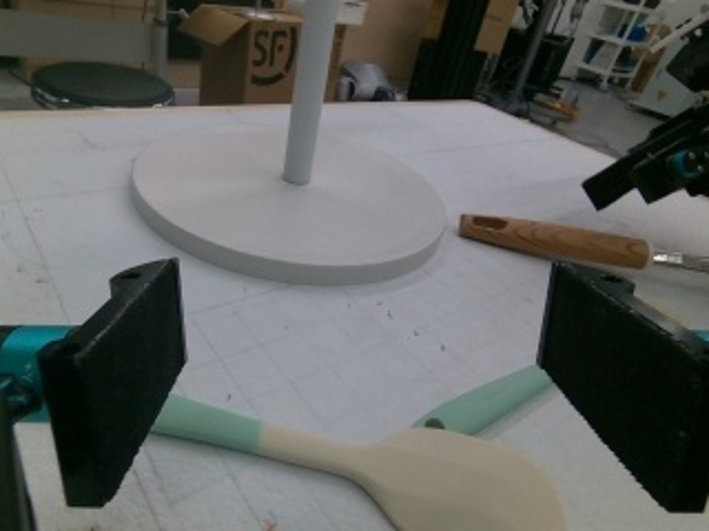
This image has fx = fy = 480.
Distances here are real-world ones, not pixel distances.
Could you work out the distance between the point at column 681, row 313 and the point at column 45, row 370? 0.350 metres
From where the camera sits, does the point at column 681, row 313 lie nearer than the point at column 428, row 332? Yes or no? no
Could you tell me how far apart the point at column 417, row 153 and the point at column 428, row 332 really are? 0.261 metres
